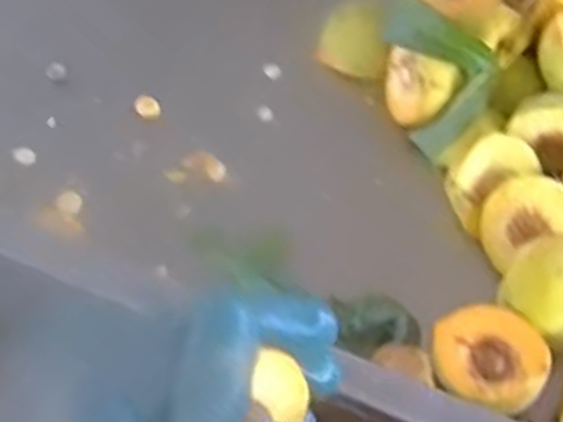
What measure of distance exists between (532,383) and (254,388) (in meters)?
0.187

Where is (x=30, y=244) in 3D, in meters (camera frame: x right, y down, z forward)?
(-0.145, 0.020, 0.539)

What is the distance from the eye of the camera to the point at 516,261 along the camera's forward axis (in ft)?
1.570

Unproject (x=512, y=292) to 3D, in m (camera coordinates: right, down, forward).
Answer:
(0.125, 0.044, 0.472)

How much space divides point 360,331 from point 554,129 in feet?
0.561

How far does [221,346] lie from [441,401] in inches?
6.44

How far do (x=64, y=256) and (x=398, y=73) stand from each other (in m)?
0.237

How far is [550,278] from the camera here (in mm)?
456

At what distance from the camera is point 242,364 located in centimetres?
30.4

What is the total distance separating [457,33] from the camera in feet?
1.759

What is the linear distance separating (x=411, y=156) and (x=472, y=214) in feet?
0.244

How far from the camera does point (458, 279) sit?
549 mm

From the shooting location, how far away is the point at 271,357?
0.318m

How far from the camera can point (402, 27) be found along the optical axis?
56.1 centimetres

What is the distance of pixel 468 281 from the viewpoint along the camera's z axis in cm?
54.9

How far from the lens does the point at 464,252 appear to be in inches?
21.84

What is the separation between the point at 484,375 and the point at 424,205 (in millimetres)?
149

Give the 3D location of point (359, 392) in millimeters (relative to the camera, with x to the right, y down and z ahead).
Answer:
(38, 87, 424)
